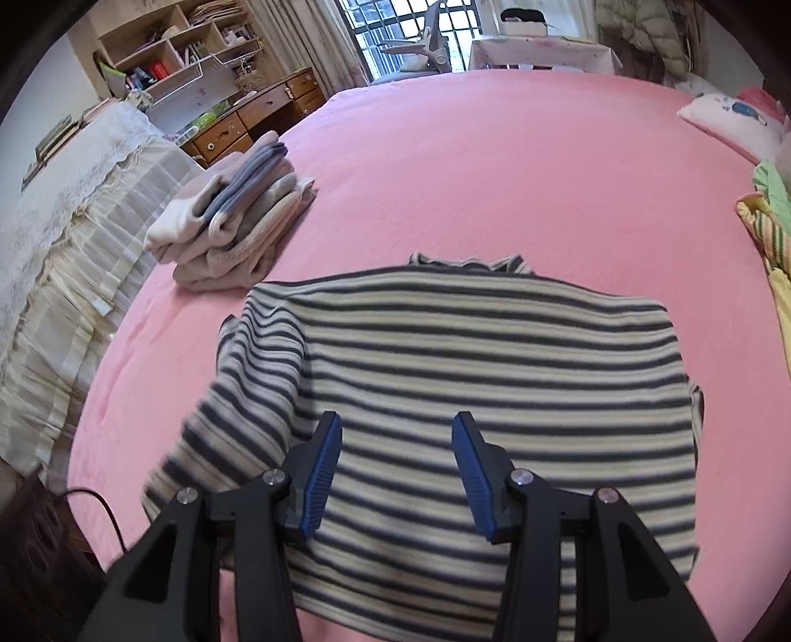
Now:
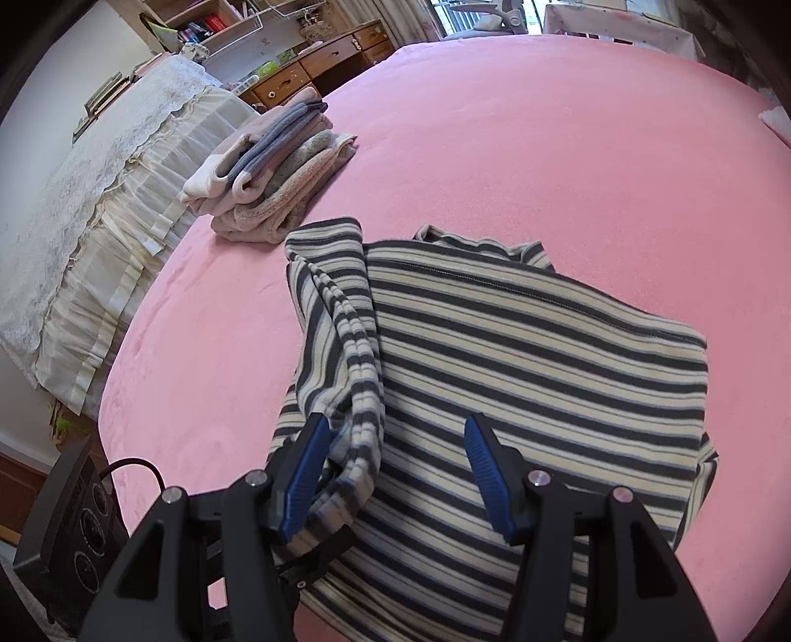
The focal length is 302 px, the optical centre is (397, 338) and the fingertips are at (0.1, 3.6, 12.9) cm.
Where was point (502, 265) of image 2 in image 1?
[489, 276]
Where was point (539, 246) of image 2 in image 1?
[519, 258]
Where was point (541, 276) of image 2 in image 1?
[525, 279]
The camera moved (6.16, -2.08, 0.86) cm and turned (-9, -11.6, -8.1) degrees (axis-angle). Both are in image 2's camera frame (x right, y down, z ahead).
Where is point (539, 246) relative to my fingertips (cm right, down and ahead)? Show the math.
Same point in image 1: (519, 258)
Lens distortion: large, but it has little effect on this depth
With the camera's turn undone = (519, 258) rotated by (9, 11.6, 8.1) degrees = (624, 218)
Shift in x = 624 − 539 = 85 px
Pixels from centre = 624 − 397 = 227 px
Depth = (focal length × move right − pixels from centre × move ahead) / shift = (302 × 6.16 − 227 × 0.86) / 85 = (1860.32 − 195.22) / 85 = 1665.1 / 85 = 19.6 cm
Right of the camera ≈ 10.4 cm
Down from the camera ≈ -6.7 cm
Offset = (right, down, depth) − fingertips = (10.4, -6.7, 19.6) − (0.1, 3.6, 12.9) = (10.3, -10.3, 6.7) cm
Between the fingers? no
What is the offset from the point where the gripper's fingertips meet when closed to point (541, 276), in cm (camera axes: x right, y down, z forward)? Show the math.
Same point in image 1: (525, 279)
Lens distortion: small
With the camera's turn undone = (525, 279) rotated by (9, 11.6, 8.1) degrees = (625, 244)
Shift in x = 625 − 541 = 84 px
Pixels from centre = 625 − 397 = 228 px
Depth = (focal length × move right − pixels from centre × move ahead) / shift = (302 × 6.16 − 228 × 0.86) / 84 = (1860.32 − 196.08) / 84 = 1664.24 / 84 = 19.8 cm
Right of the camera ≈ 10.5 cm
Down from the camera ≈ -4.5 cm
Offset = (right, down, depth) − fingertips = (10.5, -4.5, 19.8) − (0.1, 3.6, 12.9) = (10.4, -8.1, 6.9) cm
Between the fingers? no
